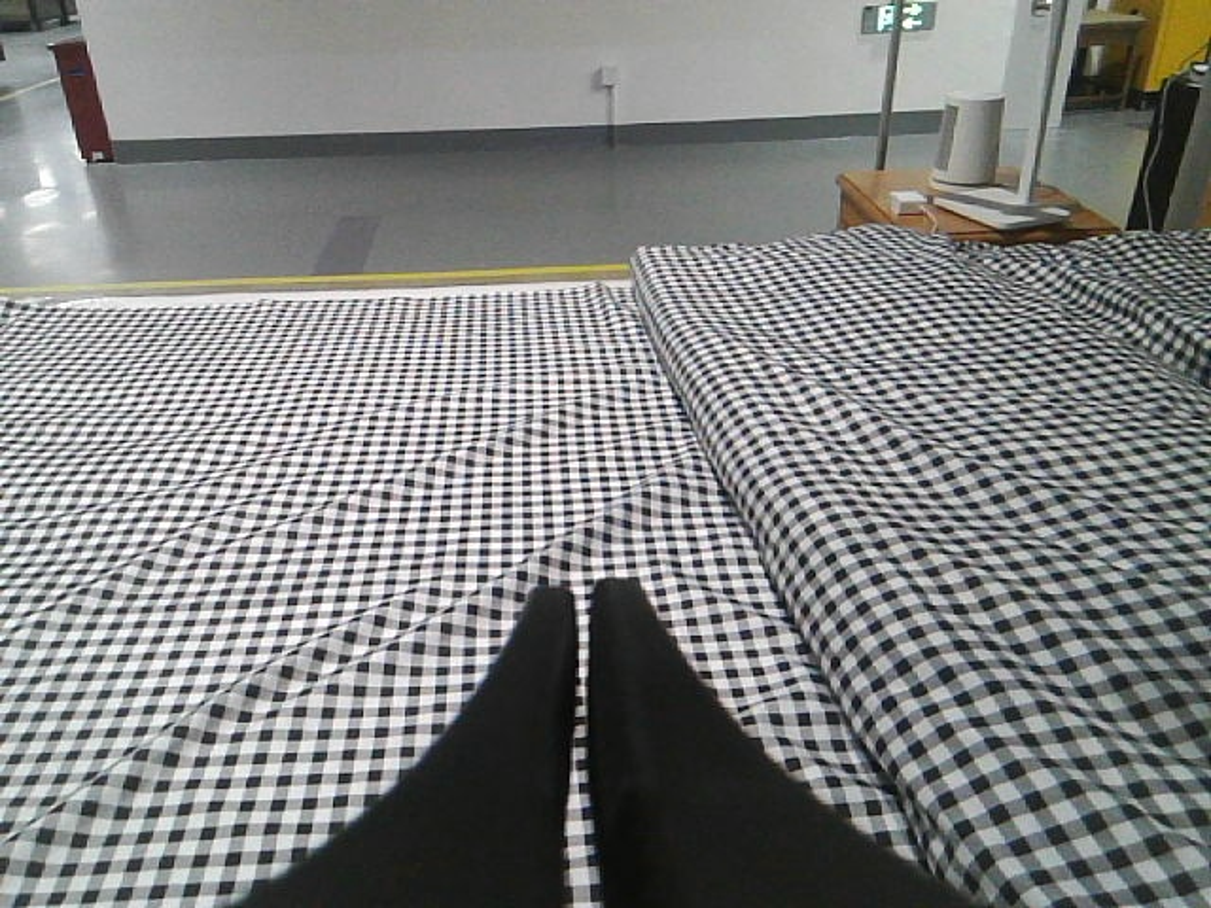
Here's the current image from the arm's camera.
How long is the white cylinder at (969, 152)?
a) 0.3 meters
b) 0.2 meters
b)

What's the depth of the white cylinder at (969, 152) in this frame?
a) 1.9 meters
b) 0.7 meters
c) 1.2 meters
a)

